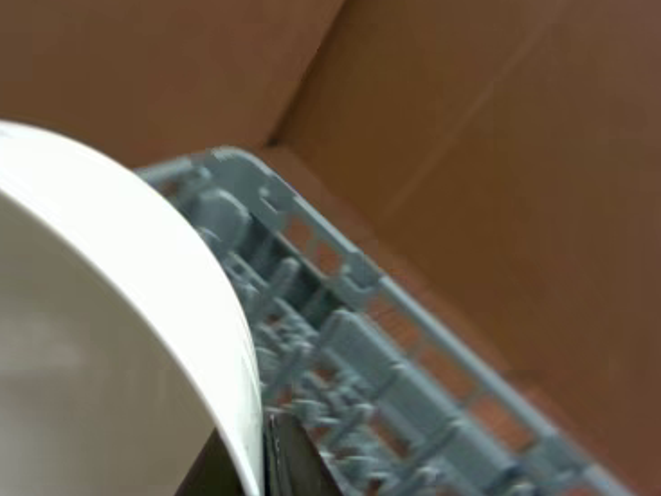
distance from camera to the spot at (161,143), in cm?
57.0 centimeters

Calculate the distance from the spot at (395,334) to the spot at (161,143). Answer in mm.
298 millimeters

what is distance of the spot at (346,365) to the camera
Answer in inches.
18.7 inches

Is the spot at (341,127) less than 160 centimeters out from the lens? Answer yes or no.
yes

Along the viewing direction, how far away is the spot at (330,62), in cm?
66.8 centimeters

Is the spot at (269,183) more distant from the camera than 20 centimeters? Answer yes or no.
yes

